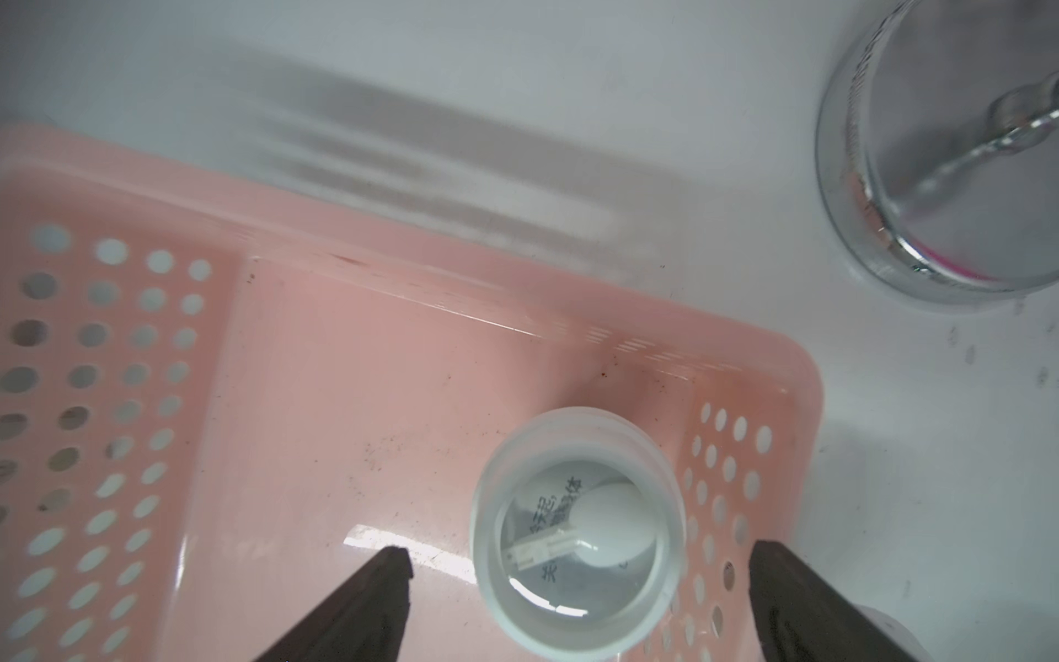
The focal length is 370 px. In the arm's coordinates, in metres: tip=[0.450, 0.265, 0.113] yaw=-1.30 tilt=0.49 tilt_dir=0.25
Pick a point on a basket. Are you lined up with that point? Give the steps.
Basket: pixel (273, 364)
Spot straight below the gripper: (566, 514)
Gap right in the image ~ -0.145 m
Gap up in the image ~ 0.042 m
Image right, in the arm's axes = (cos(yaw), sin(yaw)) = (cos(-1.30), sin(-1.30)) = (0.267, -0.964)
Image up, in the arm's axes = (-sin(yaw), cos(yaw)) = (0.964, 0.267)
Move = gap right * image right + gap up * image up = -0.145 * (0.267, -0.964) + 0.042 * (0.964, 0.267) = (0.002, 0.151) m
Target = tip + move = (0.450, 0.265) + (0.002, 0.151) = (0.452, 0.416) m
Length of the move = sqrt(0.002**2 + 0.151**2) = 0.151 m
Lined up (within 0.02 m)? 0.151 >= 0.02, so no
